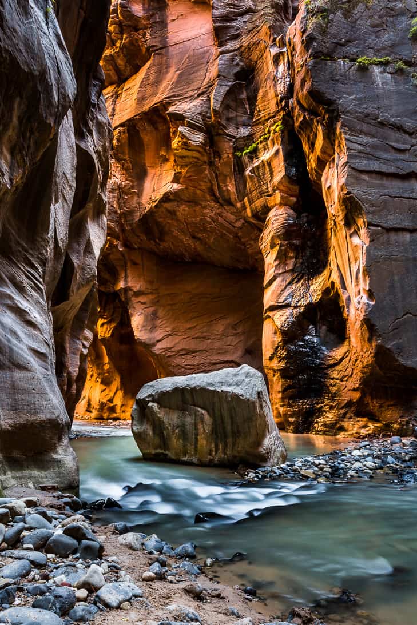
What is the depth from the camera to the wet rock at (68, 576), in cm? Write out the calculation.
Edges: (52, 572), (84, 575)
Physical span across the line of sight ≈ 15.4 cm
Span in pixels = √((84 - 52)² + (575 - 572)²) = 32 px
Focal length ≈ 470 px
Distance from the camera = focal length · physical span / span in pixels = 470 · 15.4 / 32 = 226.2 cm
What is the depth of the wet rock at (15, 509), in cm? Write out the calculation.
Edges: (0, 507), (26, 507)
Physical span across the line of sight ≈ 17.1 cm
Span in pixels = 26 - 0 = 26 px
Distance from the camera = focal length · physical span / span in pixels = 470 · 17.1 / 26 = 309.1 cm
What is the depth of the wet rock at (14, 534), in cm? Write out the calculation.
Edges: (20, 522), (8, 546)
Physical span across the line of sight ≈ 14.8 cm
Span in pixels = √((20 - 8)² + (546 - 522)²) = 27 px
Distance from the camera = focal length · physical span / span in pixels = 470 · 14.8 / 27 = 257.6 cm
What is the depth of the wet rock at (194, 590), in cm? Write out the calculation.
Edges: (183, 589), (203, 589)
Physical span across the line of sight ≈ 10.5 cm
Span in pixels = 203 - 183 = 20 px
Distance from the camera = focal length · physical span / span in pixels = 470 · 10.5 / 20 = 246.8 cm
